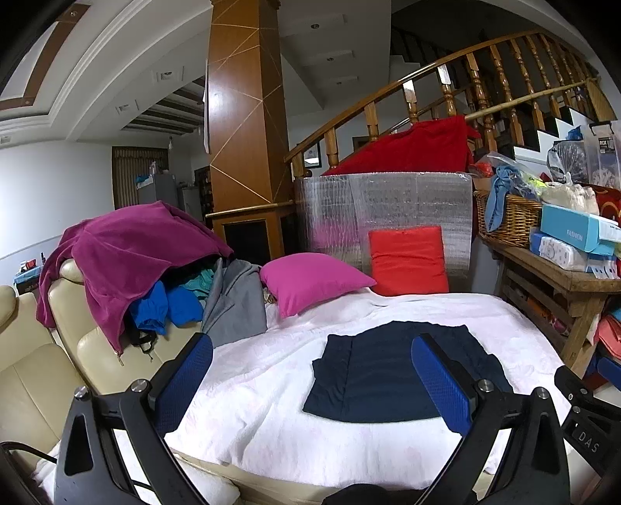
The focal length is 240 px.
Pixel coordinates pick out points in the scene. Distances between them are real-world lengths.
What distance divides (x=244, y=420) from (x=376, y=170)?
1.21m

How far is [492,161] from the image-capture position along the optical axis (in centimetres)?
68.1

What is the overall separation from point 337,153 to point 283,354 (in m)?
1.10

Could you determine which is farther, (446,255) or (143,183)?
(143,183)

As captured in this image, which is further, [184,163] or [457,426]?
[184,163]

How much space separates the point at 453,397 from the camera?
7.1cm

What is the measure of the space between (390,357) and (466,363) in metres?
0.20

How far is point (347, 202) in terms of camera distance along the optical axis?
4.084 ft

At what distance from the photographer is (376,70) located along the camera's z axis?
2642 mm

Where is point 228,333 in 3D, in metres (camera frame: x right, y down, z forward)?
(-0.295, 0.241, 0.800)

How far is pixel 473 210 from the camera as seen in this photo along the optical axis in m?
1.03

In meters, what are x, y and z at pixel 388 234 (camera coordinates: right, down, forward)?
(0.409, -0.167, 1.212)

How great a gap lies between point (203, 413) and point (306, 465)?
0.29 metres

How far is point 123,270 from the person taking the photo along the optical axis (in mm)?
531

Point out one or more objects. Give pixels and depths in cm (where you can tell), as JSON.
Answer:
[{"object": "white blanket", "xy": [272, 420], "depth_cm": 45.4}, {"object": "cream sofa", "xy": [35, 373]}, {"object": "grey garment", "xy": [237, 303], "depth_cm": 88.6}, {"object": "magenta robe", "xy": [128, 253], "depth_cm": 55.8}]

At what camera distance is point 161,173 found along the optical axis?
3.66 metres

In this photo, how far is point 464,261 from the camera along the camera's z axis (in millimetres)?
1125

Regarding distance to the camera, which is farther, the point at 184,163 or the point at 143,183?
the point at 184,163
